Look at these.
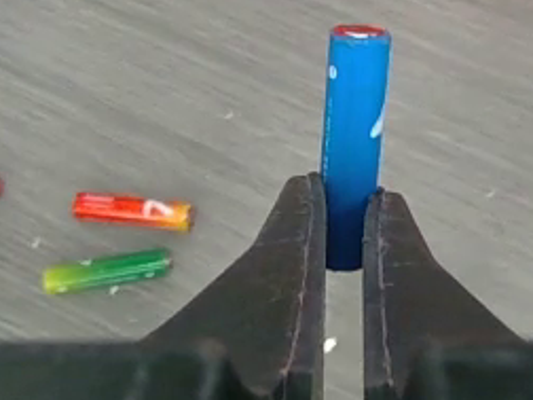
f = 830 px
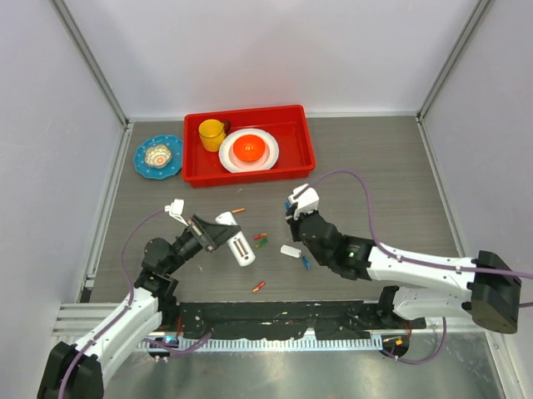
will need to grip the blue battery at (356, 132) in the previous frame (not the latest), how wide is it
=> That'd be about 1.0 cm.
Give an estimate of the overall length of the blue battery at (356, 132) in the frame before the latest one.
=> That's around 4.3 cm.
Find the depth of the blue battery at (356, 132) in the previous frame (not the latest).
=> It's roughly 13.9 cm from the lens.
